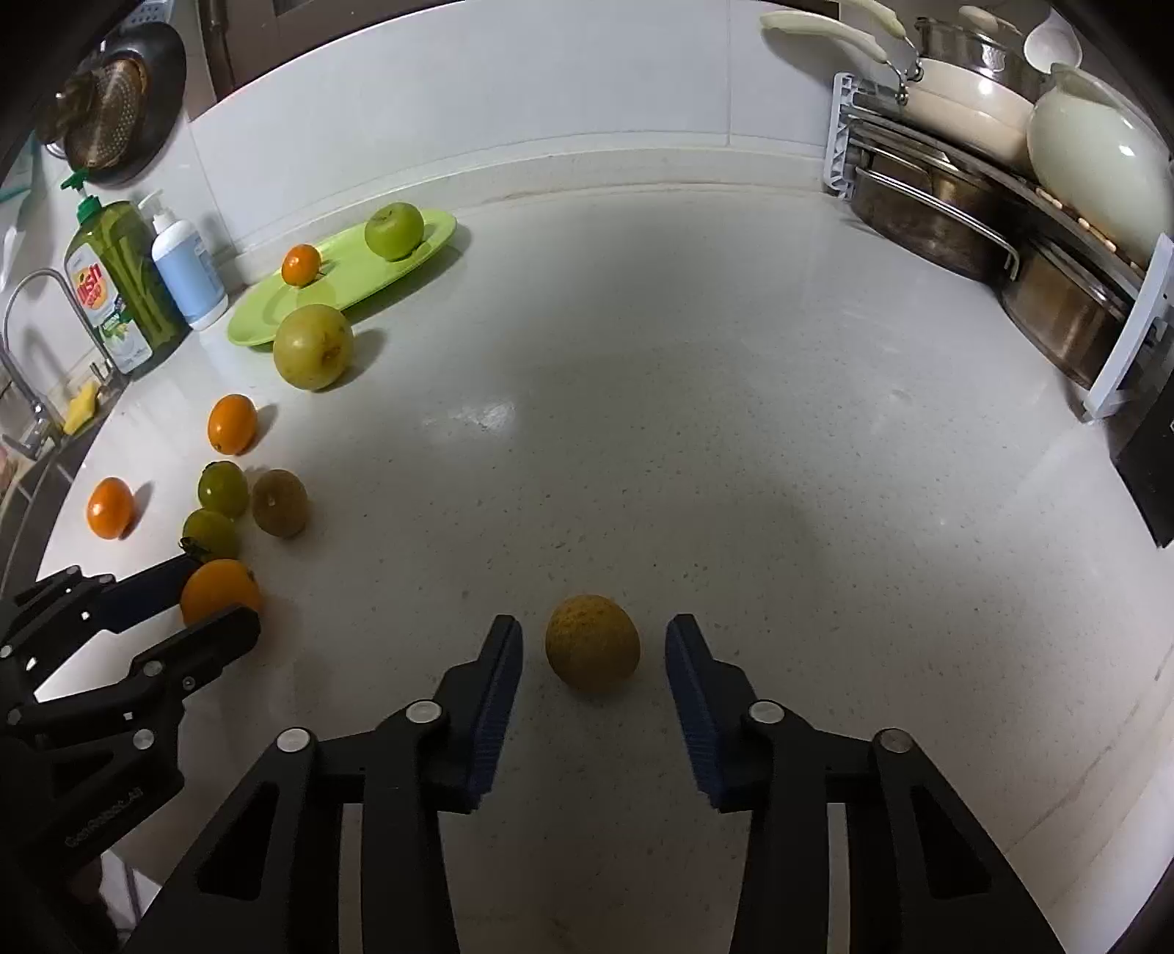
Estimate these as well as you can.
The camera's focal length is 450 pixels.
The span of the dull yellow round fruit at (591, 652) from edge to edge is 2.7 centimetres.
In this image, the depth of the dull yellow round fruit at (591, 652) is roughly 11.1 centimetres.
